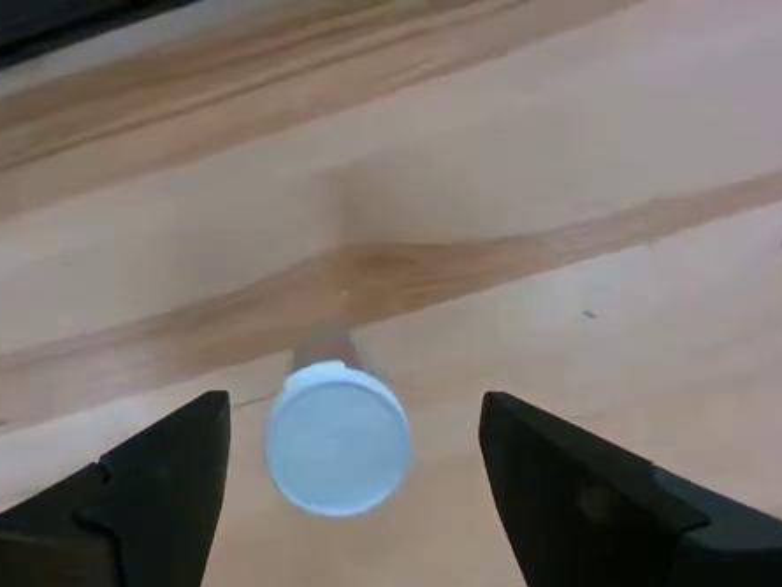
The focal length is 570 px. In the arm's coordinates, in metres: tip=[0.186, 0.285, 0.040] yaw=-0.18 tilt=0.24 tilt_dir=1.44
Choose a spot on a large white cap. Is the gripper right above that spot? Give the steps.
Large white cap: pixel (336, 442)
Spot straight below the gripper: (367, 419)
Gap right in the picture ~ -0.006 m
Gap up in the picture ~ 0.000 m
Picture right, in the arm's axes = (cos(yaw), sin(yaw)) = (cos(-0.18), sin(-0.18)) = (0.984, -0.179)
Picture up, in the arm's axes = (-sin(yaw), cos(yaw)) = (0.179, 0.984)
Move = gap right * picture right + gap up * picture up = -0.006 * (0.984, -0.179) + 0.000 * (0.179, 0.984) = (-0.006, 0.001) m
Goal = tip + move = (0.186, 0.285) + (-0.006, 0.001) = (0.180, 0.286) m
Length of the move = sqrt((-0.006)**2 + 0.001**2) = 0.006 m
Lined up (within 0.02 m)? 0.006 < 0.02, so yes
